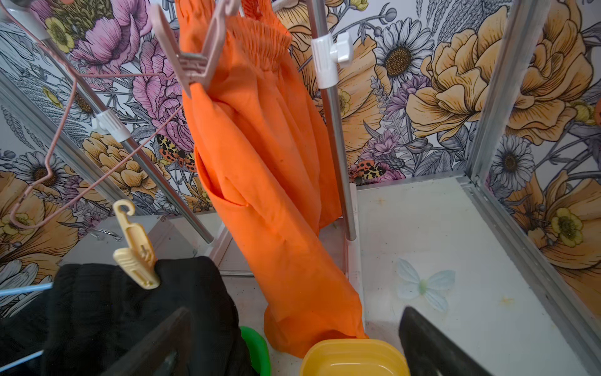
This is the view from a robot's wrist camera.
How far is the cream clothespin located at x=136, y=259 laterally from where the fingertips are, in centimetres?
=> left by 13.4
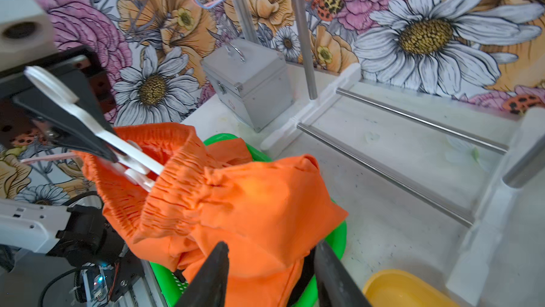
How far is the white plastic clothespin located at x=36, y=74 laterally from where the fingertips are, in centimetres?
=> left by 17.4
